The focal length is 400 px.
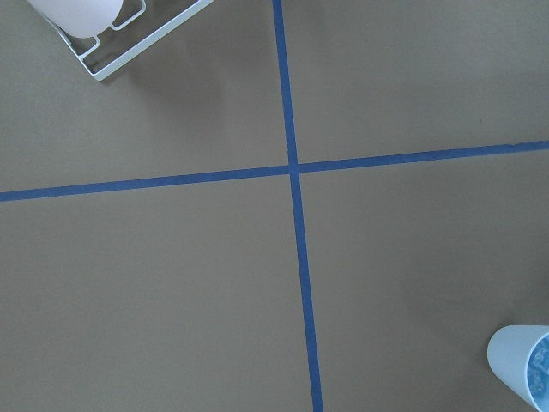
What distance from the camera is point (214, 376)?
0.403m

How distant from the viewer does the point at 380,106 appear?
43.3 centimetres

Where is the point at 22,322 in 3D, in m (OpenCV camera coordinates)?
(-0.262, 0.119, 0.413)

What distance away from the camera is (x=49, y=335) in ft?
1.349

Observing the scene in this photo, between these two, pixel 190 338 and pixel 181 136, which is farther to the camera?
pixel 181 136

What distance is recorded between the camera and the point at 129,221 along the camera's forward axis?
42.4 centimetres

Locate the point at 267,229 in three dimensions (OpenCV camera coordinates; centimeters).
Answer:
(-0.8, 2.2, 41.9)

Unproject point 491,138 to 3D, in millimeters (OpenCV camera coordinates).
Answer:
(231, -75, 426)

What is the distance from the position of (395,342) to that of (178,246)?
9.56 inches

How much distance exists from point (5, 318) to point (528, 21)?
0.650 metres

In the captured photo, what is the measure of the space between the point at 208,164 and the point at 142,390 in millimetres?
241

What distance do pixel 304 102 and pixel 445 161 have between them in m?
0.164

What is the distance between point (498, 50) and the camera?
1.438 ft

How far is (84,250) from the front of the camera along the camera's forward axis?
1.381 ft

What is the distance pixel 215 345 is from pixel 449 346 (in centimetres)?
23.6

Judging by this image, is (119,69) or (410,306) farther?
(119,69)

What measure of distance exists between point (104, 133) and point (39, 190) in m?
0.093

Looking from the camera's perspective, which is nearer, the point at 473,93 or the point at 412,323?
the point at 412,323

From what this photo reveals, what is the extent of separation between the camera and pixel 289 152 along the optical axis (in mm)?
429

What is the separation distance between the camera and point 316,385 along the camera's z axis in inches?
15.74

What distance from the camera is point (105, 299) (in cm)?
41.4
